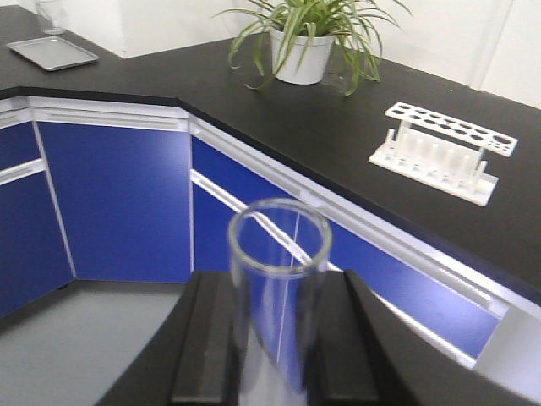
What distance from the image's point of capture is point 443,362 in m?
0.08

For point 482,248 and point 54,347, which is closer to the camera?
point 482,248

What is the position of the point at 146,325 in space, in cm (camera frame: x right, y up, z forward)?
(-40.1, -45.0, 136.5)

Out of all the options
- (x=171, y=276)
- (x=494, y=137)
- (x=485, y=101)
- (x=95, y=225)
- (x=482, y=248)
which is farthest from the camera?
(x=171, y=276)

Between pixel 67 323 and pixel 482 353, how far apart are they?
119.4 centimetres

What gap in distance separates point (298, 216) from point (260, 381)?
1.56 inches

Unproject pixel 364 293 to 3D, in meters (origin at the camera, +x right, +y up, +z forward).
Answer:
(0.023, -0.026, 0.104)

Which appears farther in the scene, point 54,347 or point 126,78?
point 54,347

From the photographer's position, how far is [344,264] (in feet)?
2.82

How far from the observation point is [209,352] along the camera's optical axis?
86 millimetres

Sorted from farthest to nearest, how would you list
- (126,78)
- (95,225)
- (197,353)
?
(95,225) > (126,78) > (197,353)

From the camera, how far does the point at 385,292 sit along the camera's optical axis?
81.4cm

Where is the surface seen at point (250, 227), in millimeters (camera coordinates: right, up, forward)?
(-5, -10, 103)

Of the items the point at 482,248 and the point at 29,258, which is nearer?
the point at 482,248

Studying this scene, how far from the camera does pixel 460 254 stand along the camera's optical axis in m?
0.64

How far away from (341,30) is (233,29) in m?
0.48

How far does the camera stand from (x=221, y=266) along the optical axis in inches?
48.31

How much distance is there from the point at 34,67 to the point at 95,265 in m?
0.63

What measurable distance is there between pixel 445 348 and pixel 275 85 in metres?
0.73

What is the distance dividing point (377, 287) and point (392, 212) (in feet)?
0.64

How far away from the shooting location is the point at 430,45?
1286mm

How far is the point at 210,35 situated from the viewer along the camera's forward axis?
1.35 meters

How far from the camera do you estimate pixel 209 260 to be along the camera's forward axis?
1.28 metres
